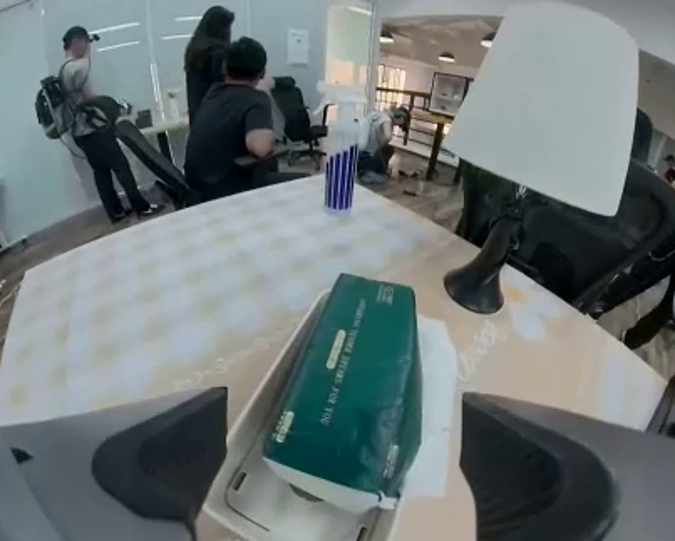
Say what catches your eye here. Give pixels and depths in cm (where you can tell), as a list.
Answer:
- white holder (310,535)
- green tissue pack (350,384): 14.9 cm

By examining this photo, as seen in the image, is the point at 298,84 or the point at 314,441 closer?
the point at 314,441

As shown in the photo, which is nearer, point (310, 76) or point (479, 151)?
point (479, 151)

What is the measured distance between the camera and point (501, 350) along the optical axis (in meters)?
0.282

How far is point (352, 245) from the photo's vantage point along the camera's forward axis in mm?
442

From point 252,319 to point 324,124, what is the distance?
3448 millimetres

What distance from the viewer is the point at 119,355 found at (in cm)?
24.4

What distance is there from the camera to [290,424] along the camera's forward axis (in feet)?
0.418

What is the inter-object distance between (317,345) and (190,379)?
17.0 centimetres

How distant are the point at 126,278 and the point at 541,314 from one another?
66.7 centimetres

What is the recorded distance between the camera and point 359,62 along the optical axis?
3321 millimetres

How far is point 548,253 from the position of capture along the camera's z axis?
53.5cm

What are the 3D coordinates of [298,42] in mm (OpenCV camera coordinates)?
(-513, -2974, 2654)

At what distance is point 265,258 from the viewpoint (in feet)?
1.315

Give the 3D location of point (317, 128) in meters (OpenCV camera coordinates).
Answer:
(-0.260, -1.812, 2.991)

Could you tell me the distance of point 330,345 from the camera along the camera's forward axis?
0.171 metres

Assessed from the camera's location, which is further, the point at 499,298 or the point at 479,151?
the point at 499,298

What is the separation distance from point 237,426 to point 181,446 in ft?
0.402
